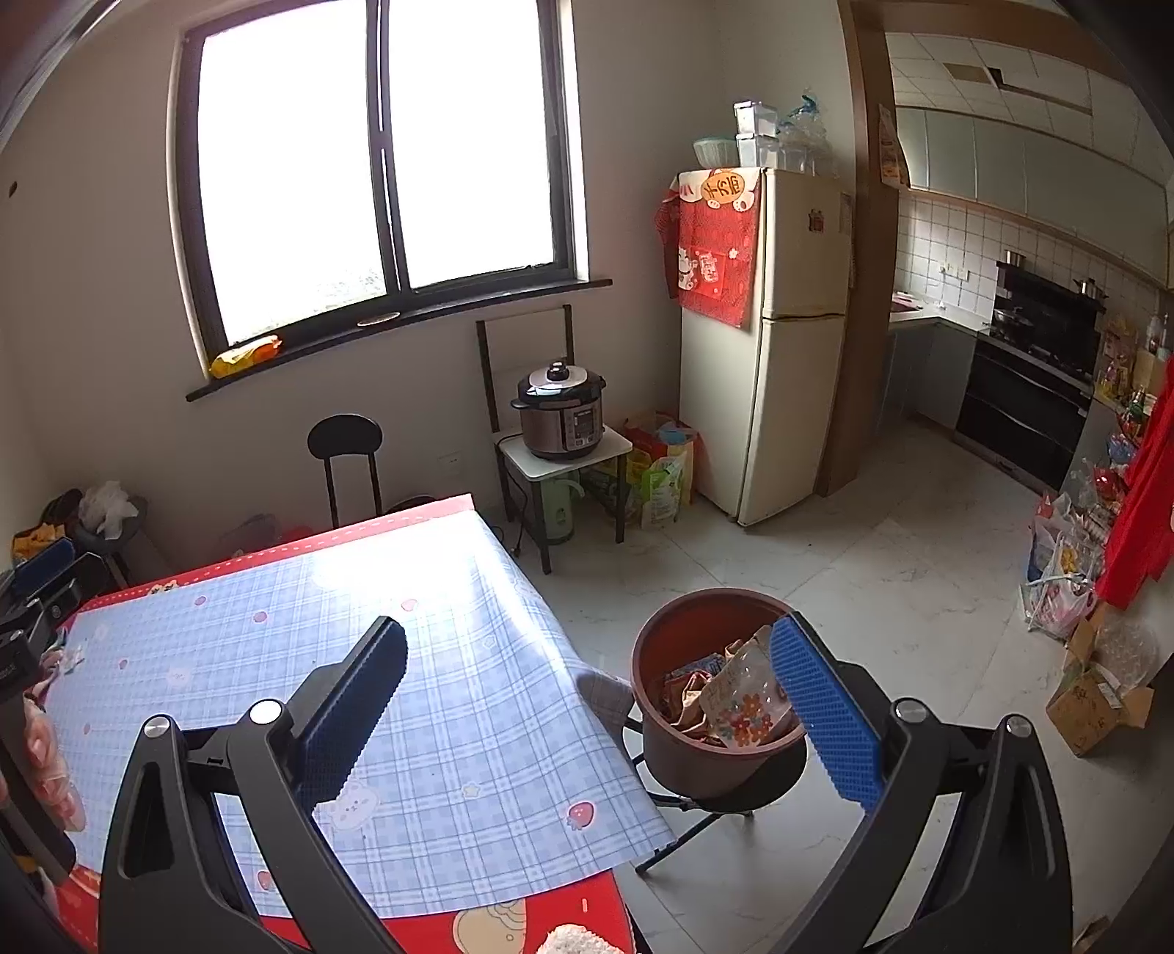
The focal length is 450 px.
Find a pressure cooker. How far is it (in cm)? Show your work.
Location: (560, 398)
Edges: (555, 459), (559, 360)
Size in pixels = sqrt((559 - 555)**2 + (459 - 360)**2) = 99 px
True size ~ 32.2 cm
Depth = focal length * true size / size in pixels = 450 * 32.2 / 99 = 146.4 cm
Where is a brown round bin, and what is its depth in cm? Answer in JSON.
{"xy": [690, 627], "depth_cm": 60.7}
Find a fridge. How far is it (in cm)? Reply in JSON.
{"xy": [760, 382], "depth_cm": 142.8}
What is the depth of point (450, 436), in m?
1.618
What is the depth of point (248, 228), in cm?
98.6
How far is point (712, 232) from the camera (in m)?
1.350
